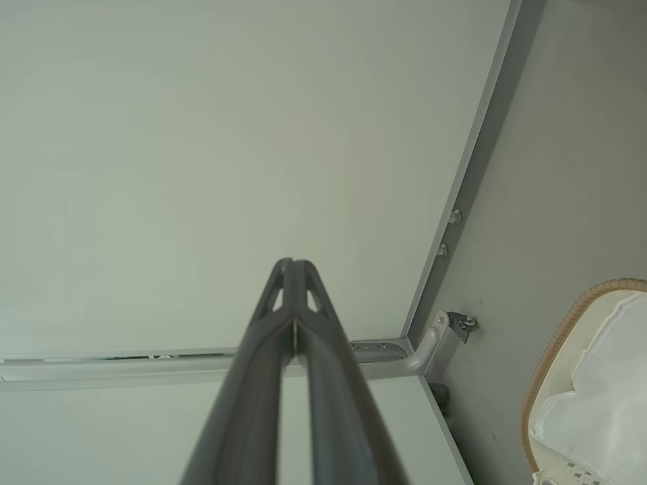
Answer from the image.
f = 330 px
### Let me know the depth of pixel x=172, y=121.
558 mm

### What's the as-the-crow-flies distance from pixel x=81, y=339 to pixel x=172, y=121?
635 mm

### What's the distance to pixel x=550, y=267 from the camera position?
597 mm

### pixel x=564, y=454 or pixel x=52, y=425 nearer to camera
pixel x=564, y=454

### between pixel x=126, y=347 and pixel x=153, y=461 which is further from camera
pixel x=126, y=347

